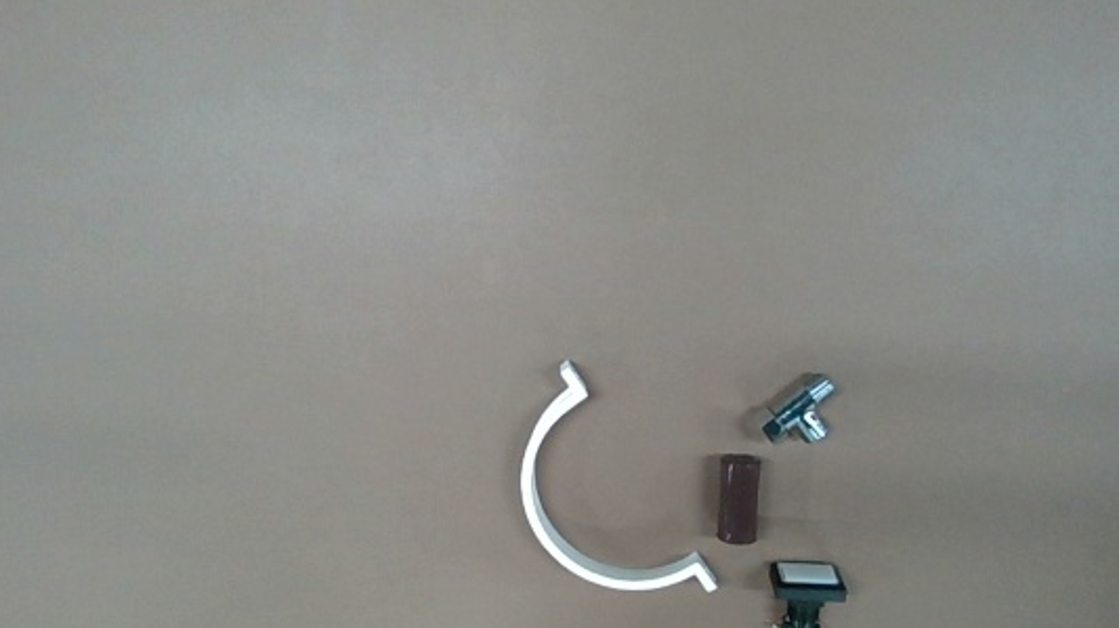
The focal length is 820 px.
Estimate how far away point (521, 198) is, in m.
0.58
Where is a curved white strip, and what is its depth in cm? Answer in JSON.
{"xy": [691, 568], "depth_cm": 60.1}
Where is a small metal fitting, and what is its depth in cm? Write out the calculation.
Pixel: (794, 416)
Endpoints: (794, 433), (806, 375)
Size in pixels = √((806 - 794)² + (433 - 375)²) = 59 px
Real size ≈ 4.4 cm
Depth = focal length × real size / size in pixels = 820 × 4.4 / 59 = 61.2 cm
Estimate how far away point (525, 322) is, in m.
0.60
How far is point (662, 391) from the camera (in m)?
0.60
